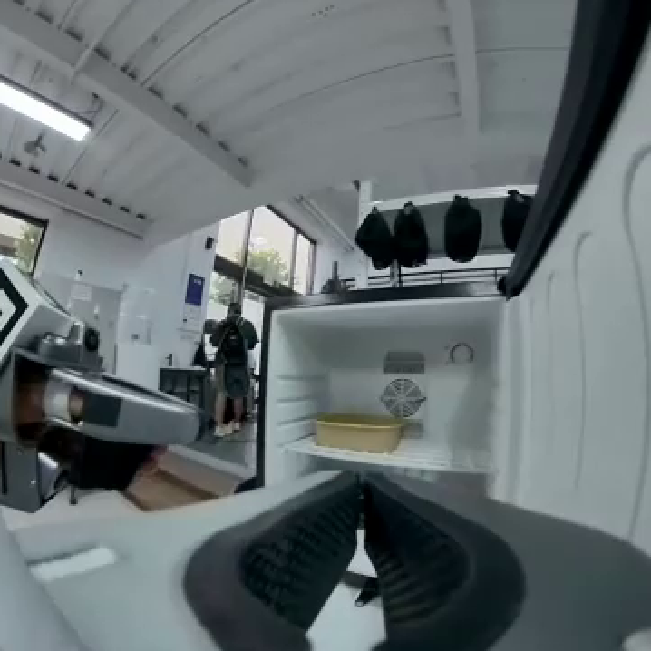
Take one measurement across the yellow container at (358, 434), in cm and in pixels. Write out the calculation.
Real size ≈ 15.4 cm
Opposite edges: (317, 429), (401, 437)
Size in pixels = √((401 − 317)² + (437 − 429)²) = 84 px
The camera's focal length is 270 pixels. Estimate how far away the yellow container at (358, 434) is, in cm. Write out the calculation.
Distance from the camera = focal length × real size ÷ size in pixels = 270 × 15.4 ÷ 84 = 49.5 cm
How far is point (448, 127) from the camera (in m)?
1.736
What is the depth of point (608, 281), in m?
0.102
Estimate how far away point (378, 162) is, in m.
1.967
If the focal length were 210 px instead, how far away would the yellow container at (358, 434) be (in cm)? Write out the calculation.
Distance from the camera = focal length × real size ÷ size in pixels = 210 × 15.4 ÷ 84 = 38.5 cm
